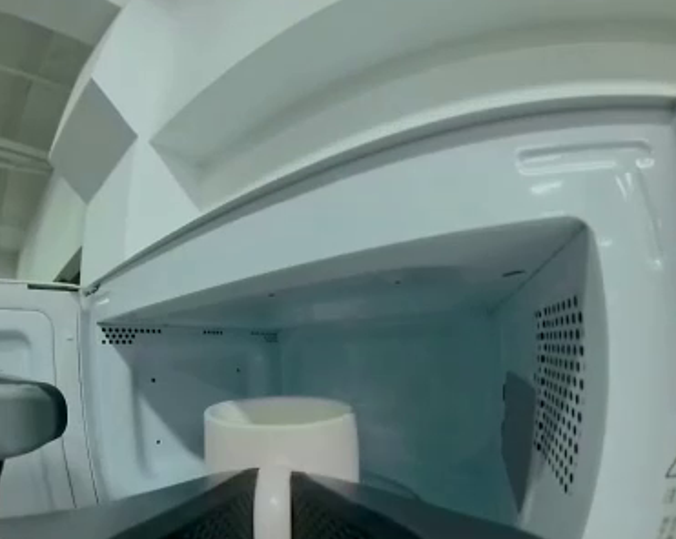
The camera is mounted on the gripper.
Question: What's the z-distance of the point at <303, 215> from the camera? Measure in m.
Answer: 0.094 m.

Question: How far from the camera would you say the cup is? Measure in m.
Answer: 0.095 m.

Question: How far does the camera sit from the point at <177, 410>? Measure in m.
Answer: 0.227 m.

